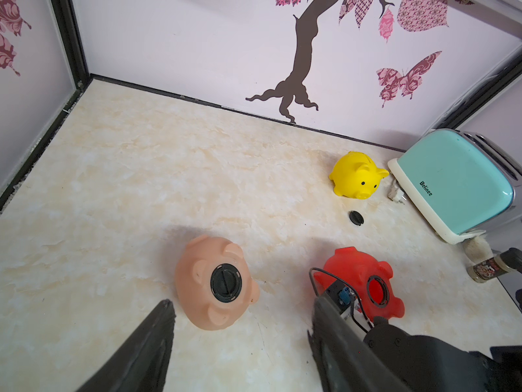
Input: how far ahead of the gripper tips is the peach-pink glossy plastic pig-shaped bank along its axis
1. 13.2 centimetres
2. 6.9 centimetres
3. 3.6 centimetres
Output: 1
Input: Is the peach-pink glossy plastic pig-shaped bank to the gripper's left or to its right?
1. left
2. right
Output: 1
